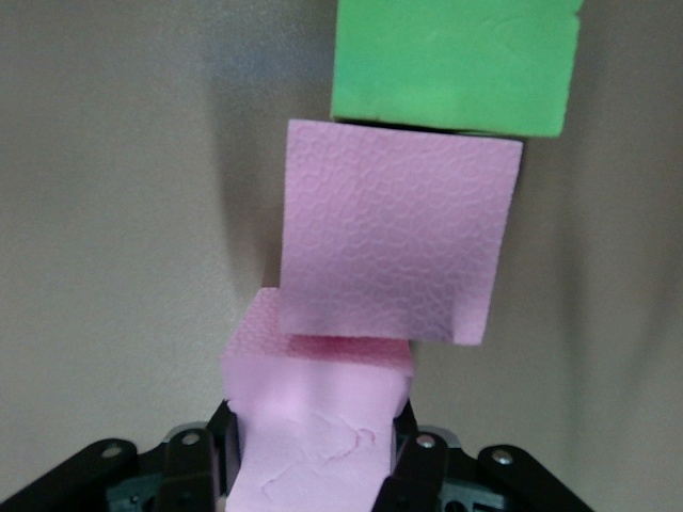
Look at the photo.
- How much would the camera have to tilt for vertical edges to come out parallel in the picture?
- Approx. 73°
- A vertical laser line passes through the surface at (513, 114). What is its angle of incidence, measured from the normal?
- Approx. 6°
